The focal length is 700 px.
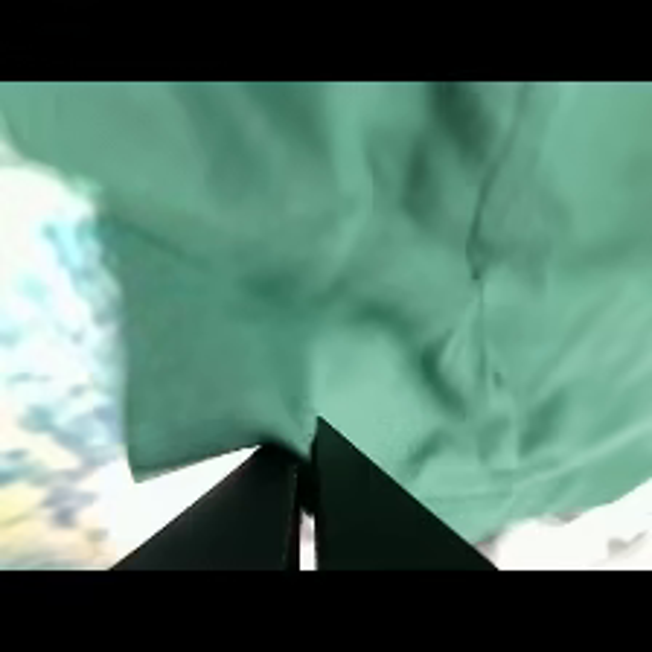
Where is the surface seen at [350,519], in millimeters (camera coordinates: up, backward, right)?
(-31, -120, 8)

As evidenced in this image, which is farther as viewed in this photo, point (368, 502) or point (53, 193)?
point (53, 193)

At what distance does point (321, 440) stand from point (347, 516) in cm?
3.1

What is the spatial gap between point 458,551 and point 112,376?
0.144 meters

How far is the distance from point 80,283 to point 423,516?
128mm

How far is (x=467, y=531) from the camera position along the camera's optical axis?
0.393m

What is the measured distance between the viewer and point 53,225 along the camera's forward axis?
0.191 m

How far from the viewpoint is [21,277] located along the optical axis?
0.195 meters

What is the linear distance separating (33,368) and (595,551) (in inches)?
18.28

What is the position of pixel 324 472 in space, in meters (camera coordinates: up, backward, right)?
(-0.027, -0.138, 0.004)

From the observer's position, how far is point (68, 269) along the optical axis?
19.9 cm

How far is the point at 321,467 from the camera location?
0.460 ft

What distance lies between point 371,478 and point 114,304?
0.109 metres

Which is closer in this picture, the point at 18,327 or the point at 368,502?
the point at 368,502

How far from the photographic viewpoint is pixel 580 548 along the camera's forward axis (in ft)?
1.685

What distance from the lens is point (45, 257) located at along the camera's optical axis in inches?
7.66

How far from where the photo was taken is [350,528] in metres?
0.118

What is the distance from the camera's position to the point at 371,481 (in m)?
0.132

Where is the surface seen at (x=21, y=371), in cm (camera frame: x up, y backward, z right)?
(-1.0, -21.1, -8.5)

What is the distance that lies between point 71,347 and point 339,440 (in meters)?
0.102
